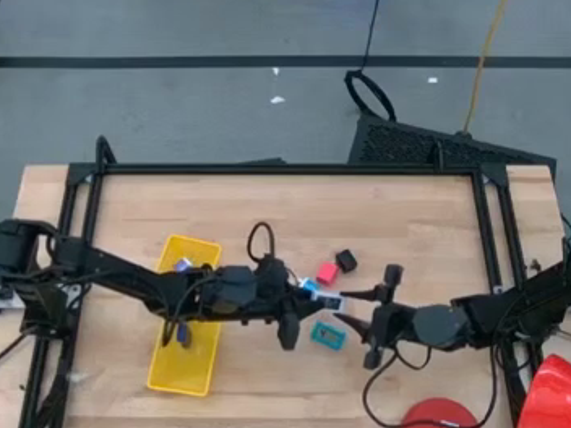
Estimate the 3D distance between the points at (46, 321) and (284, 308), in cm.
41.7
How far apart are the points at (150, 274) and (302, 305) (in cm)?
25.6
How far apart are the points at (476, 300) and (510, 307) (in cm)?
5.4
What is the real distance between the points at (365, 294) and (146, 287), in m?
0.361
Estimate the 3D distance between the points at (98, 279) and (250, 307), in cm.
24.4
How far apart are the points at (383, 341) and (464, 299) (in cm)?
15.0
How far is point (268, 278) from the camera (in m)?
0.822
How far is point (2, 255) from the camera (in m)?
0.669
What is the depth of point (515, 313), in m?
0.773
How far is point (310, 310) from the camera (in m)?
0.888
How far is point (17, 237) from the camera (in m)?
0.685
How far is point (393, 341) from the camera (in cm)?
80.4
